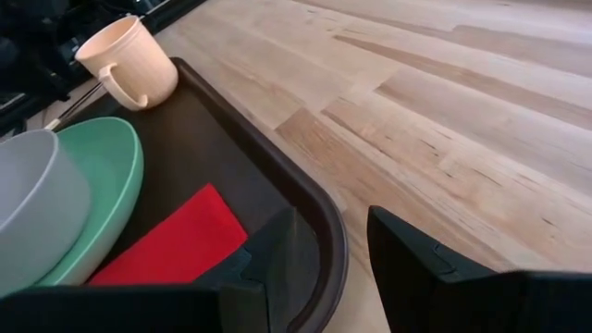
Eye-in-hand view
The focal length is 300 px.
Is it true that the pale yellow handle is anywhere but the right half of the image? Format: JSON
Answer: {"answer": "yes"}
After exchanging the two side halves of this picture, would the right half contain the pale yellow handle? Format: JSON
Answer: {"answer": "yes"}
